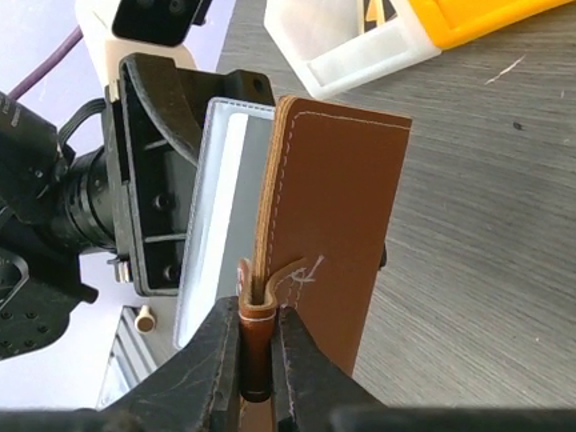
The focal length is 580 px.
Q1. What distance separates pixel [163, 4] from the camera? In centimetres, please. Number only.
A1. 26.7

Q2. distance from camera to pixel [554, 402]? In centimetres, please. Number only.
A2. 25.9

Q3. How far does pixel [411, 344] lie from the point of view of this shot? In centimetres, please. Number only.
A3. 34.0

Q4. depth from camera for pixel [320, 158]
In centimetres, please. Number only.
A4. 14.4

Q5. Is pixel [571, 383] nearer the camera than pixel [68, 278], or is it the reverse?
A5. pixel [571, 383]

